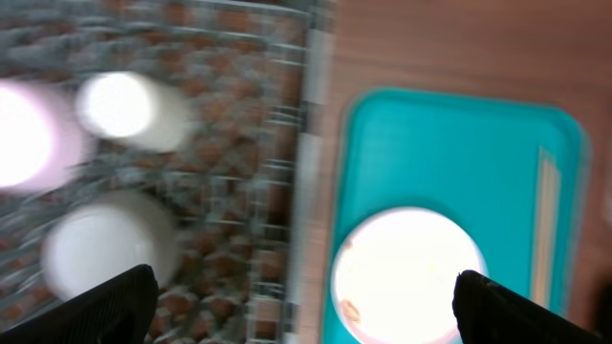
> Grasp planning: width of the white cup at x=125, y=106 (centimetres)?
6.1 cm
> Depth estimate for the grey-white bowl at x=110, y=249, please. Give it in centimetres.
28.5 cm
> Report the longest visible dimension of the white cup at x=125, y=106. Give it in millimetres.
139 mm
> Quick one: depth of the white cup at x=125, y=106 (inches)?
10.2 in
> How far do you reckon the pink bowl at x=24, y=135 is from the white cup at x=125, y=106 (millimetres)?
105 mm
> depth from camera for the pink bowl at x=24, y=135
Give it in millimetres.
276 mm
